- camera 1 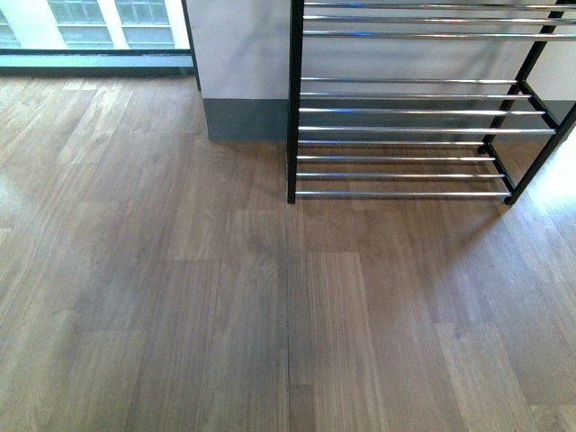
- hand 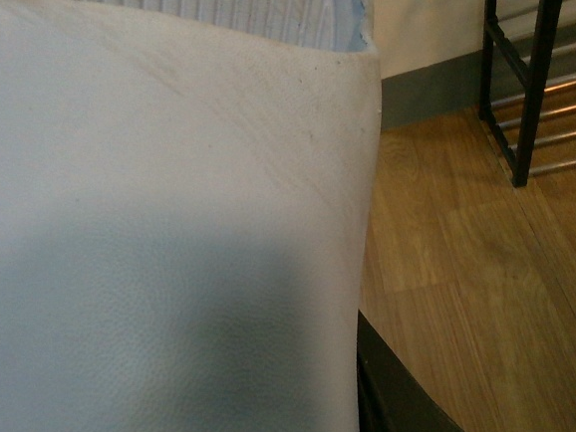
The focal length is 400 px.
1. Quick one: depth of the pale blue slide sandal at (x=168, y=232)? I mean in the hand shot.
61 millimeters
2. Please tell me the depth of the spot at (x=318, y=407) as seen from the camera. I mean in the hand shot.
64 millimeters
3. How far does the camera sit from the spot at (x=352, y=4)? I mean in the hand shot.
78 millimeters
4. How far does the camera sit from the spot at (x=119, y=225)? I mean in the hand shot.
61 millimeters
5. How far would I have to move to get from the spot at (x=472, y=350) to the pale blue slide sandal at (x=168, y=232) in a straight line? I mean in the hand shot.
509 millimeters
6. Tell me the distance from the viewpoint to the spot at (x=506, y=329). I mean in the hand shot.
480 millimeters
